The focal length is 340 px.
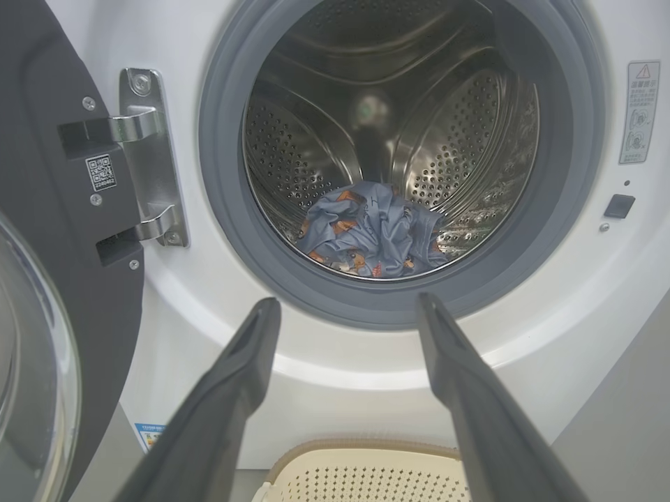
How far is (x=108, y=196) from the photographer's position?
0.21m

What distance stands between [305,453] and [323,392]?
0.266 ft

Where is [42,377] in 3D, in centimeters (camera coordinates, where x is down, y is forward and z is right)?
(5.7, 15.7, -13.2)

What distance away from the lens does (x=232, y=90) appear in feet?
0.74

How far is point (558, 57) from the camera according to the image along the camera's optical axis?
0.686 ft

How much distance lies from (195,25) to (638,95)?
308 millimetres

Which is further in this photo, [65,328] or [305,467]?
[305,467]

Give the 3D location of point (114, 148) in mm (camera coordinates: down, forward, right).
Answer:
(-61, 207, -132)

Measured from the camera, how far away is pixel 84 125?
18.5cm

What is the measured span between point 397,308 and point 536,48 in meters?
0.25

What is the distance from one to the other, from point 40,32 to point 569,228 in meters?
0.37

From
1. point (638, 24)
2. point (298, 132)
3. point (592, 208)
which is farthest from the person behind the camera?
point (298, 132)

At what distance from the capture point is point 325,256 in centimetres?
41.9

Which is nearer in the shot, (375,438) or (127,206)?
(127,206)

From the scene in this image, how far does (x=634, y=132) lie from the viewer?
0.24m

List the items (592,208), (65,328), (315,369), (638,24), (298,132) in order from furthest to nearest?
(298,132) → (315,369) → (592,208) → (638,24) → (65,328)

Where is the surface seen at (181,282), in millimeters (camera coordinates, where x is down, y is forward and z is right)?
(28, 316, -138)

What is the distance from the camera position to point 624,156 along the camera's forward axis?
0.816 ft

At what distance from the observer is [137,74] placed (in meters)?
0.22

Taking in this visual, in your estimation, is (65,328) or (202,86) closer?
(65,328)

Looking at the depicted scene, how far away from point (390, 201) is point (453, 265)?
10.4cm

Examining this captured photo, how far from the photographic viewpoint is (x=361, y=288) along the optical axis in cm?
38.3

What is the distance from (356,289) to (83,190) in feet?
0.86
